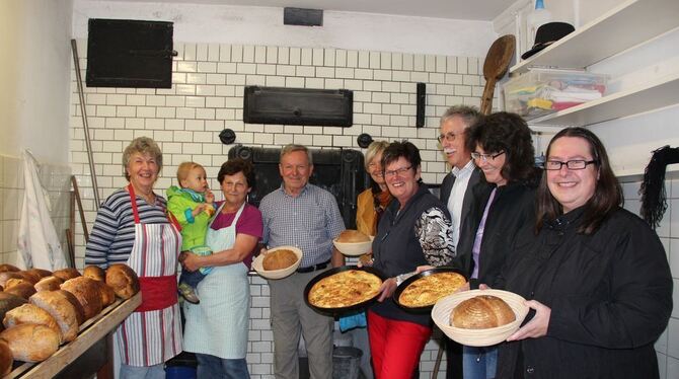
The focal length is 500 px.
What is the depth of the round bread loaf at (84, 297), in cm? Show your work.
Endpoints: (70, 278), (98, 313)
True span ~ 18.1 cm
Apparent span = sqrt((98 - 70)**2 + (313 - 278)**2) = 45 px
Distance = focal length * true span / apparent span = 500 * 18.1 / 45 = 201.1 cm
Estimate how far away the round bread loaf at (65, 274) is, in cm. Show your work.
Endpoints: (52, 274), (81, 274)
True span ~ 13.1 cm
Apparent span = 81 - 52 = 29 px
Distance = focal length * true span / apparent span = 500 * 13.1 / 29 = 225.9 cm
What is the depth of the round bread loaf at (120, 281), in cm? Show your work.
Endpoints: (122, 264), (122, 299)
True span ~ 17.0 cm
Apparent span = 299 - 264 = 35 px
Distance = focal length * true span / apparent span = 500 * 17.0 / 35 = 242.9 cm
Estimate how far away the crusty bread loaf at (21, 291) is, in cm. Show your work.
Endpoints: (4, 288), (31, 296)
True span ~ 10.2 cm
Apparent span = sqrt((31 - 4)**2 + (296 - 288)**2) = 28 px
Distance = focal length * true span / apparent span = 500 * 10.2 / 28 = 182.1 cm
